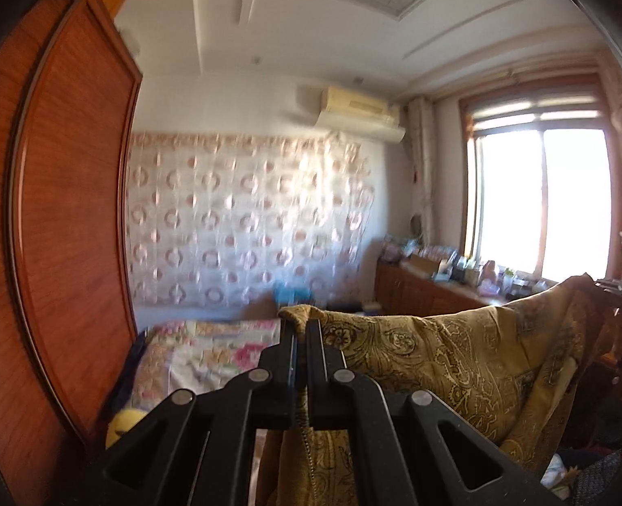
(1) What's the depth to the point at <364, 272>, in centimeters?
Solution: The camera is 239 cm from the point at <364, 272>.
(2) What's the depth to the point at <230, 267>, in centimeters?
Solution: 196 cm from the camera.
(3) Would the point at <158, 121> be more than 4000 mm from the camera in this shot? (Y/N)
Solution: N.
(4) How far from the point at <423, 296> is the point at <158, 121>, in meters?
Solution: I'd say 2.58 m.
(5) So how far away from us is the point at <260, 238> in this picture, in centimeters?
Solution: Roughly 201 cm from the viewpoint.
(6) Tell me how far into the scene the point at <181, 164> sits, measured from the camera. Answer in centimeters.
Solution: Depth: 169 cm.
